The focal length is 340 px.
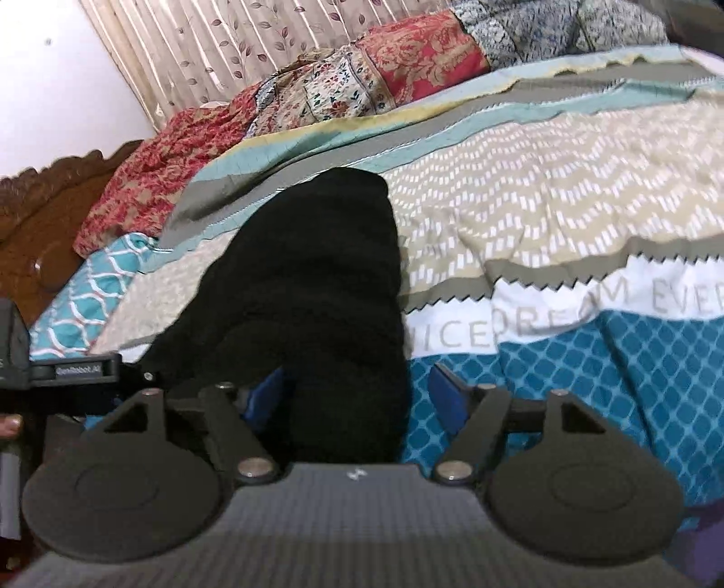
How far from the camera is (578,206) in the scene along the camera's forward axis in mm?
211

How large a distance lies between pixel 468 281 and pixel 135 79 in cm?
184.9

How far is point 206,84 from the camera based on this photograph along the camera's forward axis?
1217 millimetres

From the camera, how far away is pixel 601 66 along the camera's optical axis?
0.385 m

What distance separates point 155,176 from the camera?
96.0 cm

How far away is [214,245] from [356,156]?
1.018ft

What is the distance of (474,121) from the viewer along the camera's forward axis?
0.421 meters

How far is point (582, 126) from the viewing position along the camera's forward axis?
0.288 m

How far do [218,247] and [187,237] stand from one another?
30.0cm

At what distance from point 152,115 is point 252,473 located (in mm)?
1847

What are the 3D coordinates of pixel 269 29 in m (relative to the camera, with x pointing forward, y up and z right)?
(1.027, 1.080, -0.354)

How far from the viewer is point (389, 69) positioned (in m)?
0.595

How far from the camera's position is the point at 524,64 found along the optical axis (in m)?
0.525

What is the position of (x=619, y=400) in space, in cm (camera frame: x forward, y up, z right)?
(11.5, -4.8, 12.1)

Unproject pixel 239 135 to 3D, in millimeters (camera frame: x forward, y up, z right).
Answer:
(961, 519, -376)

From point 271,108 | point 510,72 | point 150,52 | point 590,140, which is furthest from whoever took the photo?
point 150,52

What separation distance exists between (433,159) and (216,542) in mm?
444

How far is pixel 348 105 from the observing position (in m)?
0.652

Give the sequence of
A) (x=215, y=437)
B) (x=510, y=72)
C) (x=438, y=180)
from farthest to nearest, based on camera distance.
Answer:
(x=510, y=72) > (x=438, y=180) > (x=215, y=437)

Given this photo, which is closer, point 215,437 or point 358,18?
point 215,437

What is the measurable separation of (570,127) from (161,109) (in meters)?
1.720

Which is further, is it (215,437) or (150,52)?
(150,52)

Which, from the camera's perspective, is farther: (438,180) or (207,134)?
(207,134)
